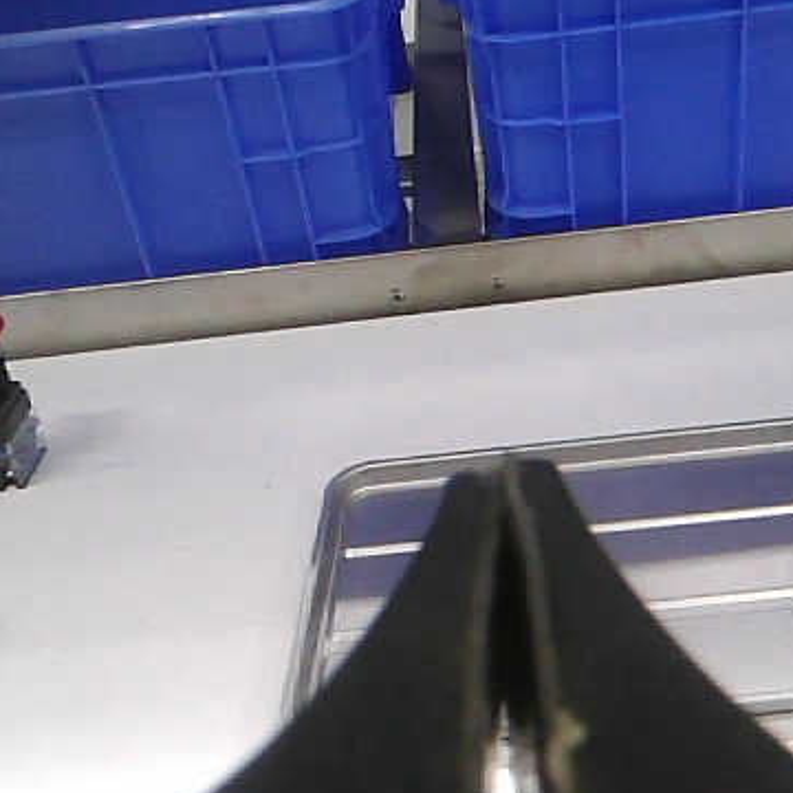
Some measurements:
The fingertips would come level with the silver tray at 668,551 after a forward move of 24 centimeters.
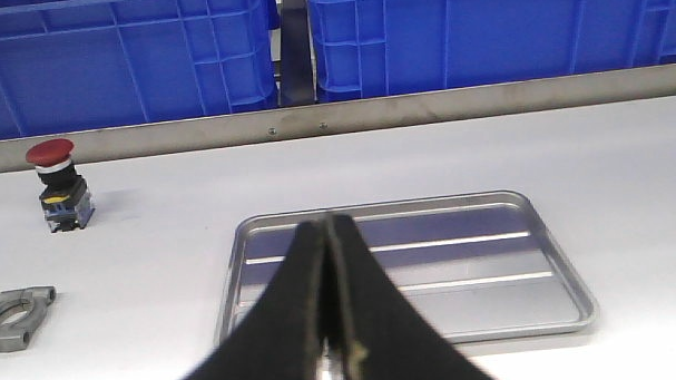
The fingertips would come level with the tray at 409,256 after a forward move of 25 centimeters.
